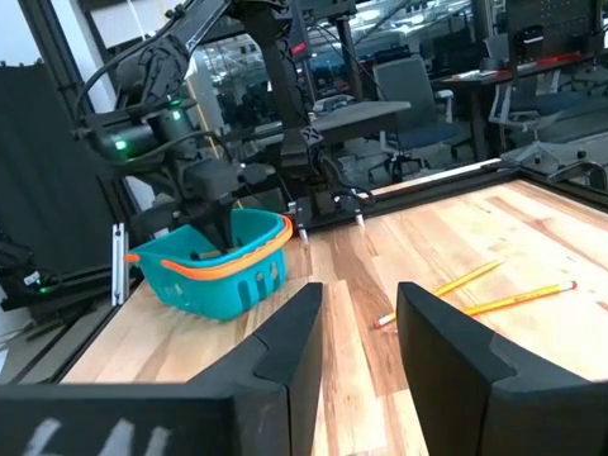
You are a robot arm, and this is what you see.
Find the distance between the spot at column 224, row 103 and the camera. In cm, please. 347.9
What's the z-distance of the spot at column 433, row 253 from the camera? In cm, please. 55.3
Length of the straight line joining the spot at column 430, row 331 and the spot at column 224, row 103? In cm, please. 362.9
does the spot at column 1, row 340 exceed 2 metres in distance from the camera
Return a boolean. True
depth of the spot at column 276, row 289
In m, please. 0.568
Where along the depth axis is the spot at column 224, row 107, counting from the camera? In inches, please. 137.3
